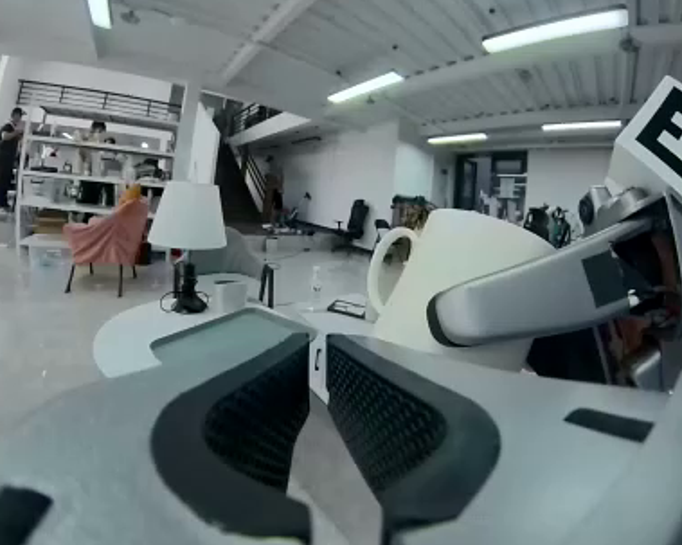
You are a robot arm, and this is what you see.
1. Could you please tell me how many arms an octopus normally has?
Eight arms
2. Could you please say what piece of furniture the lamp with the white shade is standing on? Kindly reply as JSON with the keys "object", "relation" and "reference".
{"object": "lamp", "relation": "on", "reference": "table"}
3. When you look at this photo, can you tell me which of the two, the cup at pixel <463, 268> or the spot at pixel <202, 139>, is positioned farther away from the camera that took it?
The spot at pixel <202, 139>, by depth.
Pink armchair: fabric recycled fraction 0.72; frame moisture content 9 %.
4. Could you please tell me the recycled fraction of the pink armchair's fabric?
The recycled fraction of the pink armchair's fabric is 0.72.
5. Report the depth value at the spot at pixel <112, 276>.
That's 2.3 meters.
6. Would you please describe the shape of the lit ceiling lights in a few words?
Long, narrow rectangles
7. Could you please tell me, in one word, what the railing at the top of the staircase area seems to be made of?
Metal
